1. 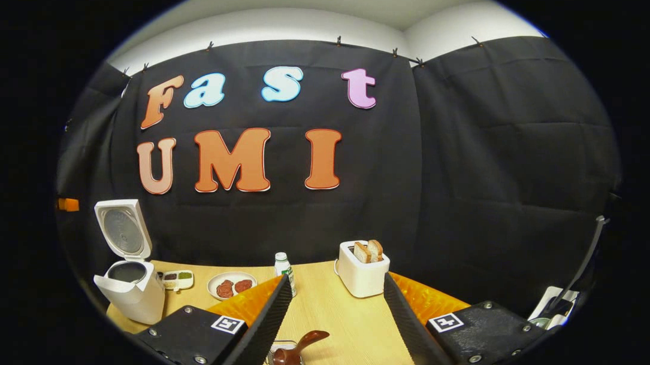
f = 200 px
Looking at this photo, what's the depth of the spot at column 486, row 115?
about 612 millimetres
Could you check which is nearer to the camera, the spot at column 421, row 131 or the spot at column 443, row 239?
the spot at column 443, row 239
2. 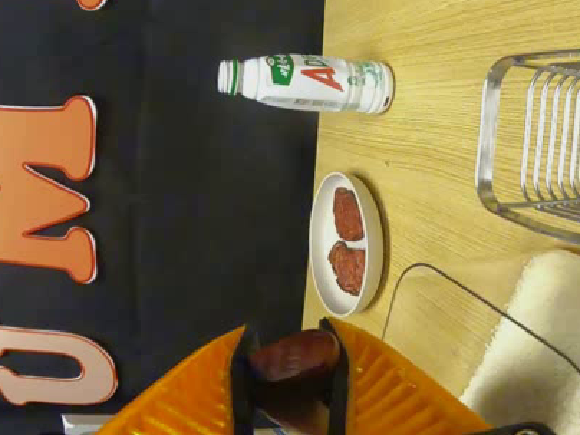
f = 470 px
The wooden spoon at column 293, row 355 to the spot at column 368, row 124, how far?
about 455 millimetres
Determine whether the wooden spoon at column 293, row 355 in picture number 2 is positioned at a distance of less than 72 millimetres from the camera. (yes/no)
no
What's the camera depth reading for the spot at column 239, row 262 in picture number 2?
about 847 millimetres
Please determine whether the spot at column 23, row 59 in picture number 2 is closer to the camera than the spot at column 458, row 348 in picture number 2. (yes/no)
no
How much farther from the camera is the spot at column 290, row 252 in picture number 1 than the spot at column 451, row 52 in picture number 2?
488 millimetres
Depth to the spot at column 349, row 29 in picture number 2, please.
about 567 millimetres
